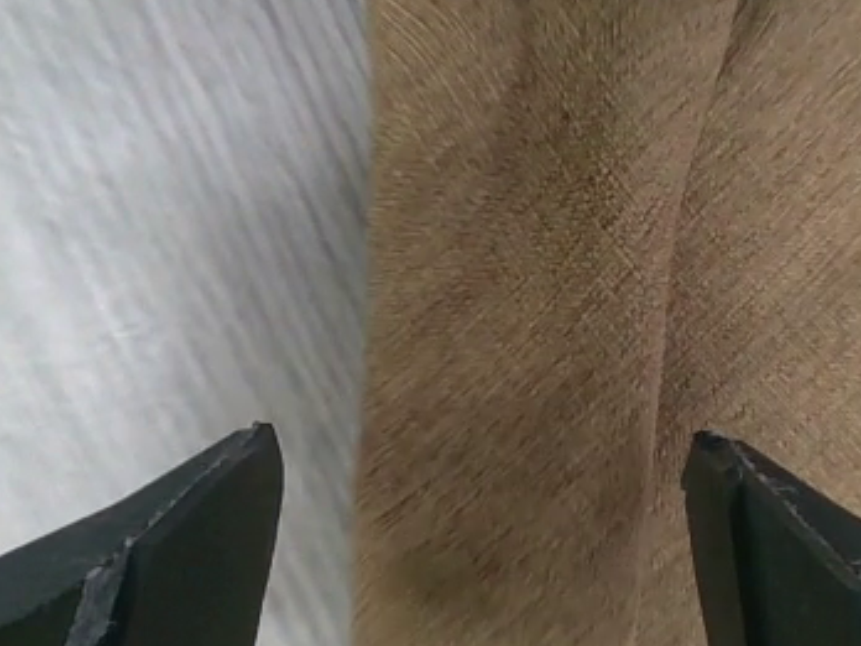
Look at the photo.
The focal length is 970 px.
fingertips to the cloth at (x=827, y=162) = 3.4 inches
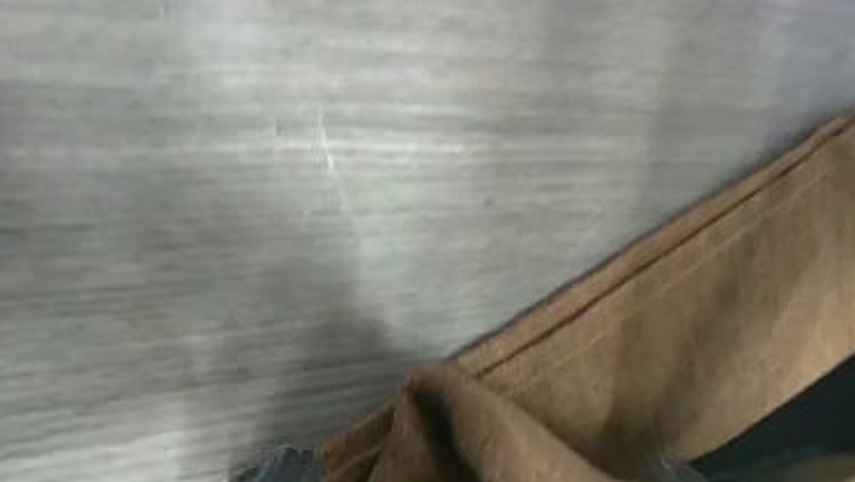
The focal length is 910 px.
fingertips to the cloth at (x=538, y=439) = 1.4 inches
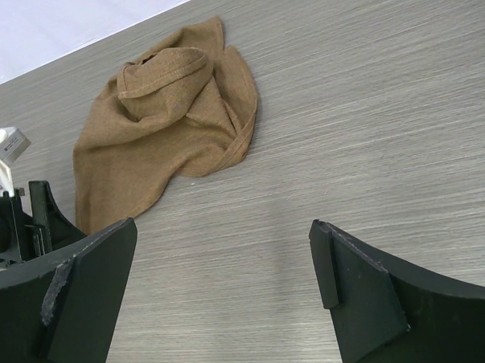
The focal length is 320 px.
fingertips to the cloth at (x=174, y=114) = 10.0 inches
